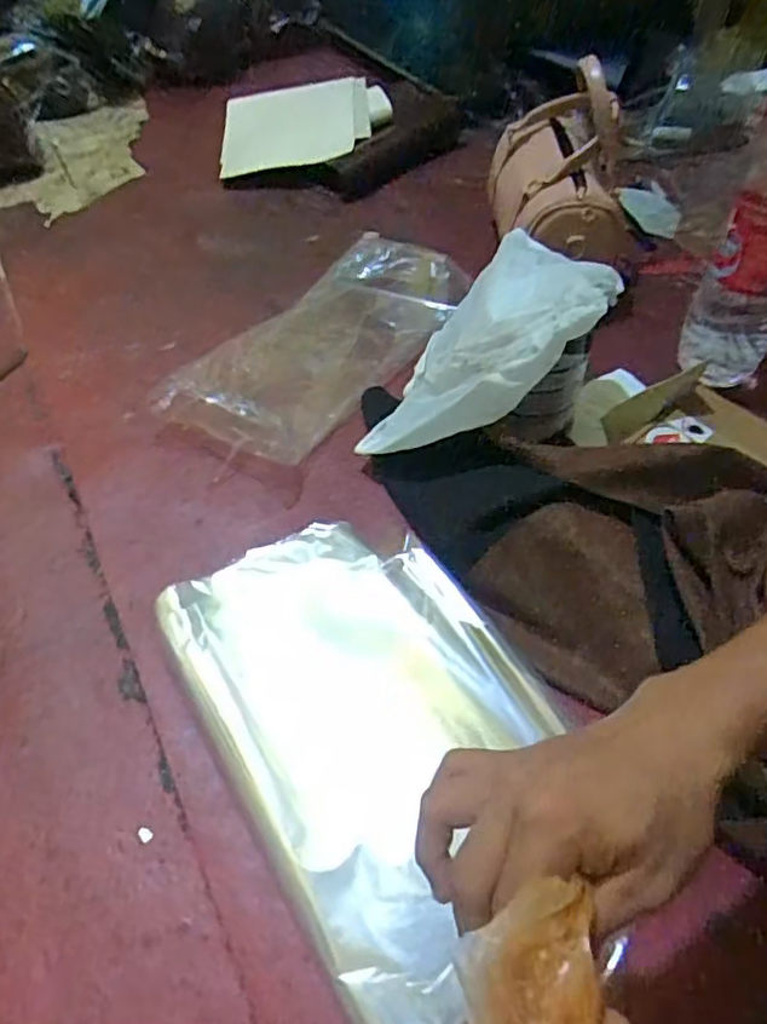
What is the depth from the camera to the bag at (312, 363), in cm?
80.8
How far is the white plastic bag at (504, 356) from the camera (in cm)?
66.9
